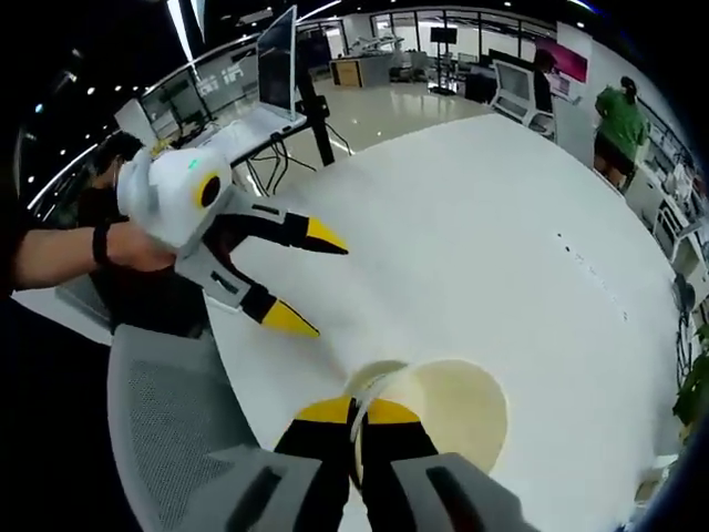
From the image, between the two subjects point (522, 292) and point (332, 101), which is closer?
point (522, 292)

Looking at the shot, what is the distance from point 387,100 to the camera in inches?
104.75

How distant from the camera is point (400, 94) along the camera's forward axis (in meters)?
2.812

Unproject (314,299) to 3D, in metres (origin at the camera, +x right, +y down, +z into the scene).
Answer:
(-0.061, 0.024, 0.330)

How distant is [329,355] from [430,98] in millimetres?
3988

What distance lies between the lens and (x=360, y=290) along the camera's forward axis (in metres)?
0.326

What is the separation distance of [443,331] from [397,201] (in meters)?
0.256

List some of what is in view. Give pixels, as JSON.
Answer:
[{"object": "chair", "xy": [166, 432]}, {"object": "laptop", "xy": [277, 67]}]

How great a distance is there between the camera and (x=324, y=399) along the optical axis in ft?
0.842

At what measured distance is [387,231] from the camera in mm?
376

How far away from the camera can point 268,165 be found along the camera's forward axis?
76.58 inches

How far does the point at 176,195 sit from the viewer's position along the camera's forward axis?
10.2 cm

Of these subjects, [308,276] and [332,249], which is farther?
[308,276]

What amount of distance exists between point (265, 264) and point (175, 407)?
0.275 meters

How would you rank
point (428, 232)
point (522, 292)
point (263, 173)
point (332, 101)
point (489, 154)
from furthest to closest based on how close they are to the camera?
point (332, 101) → point (263, 173) → point (489, 154) → point (428, 232) → point (522, 292)

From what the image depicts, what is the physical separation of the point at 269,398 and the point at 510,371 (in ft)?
1.028

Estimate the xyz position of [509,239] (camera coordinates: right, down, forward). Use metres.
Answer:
(0.264, -0.075, 0.335)

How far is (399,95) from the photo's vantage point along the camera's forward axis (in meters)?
2.768
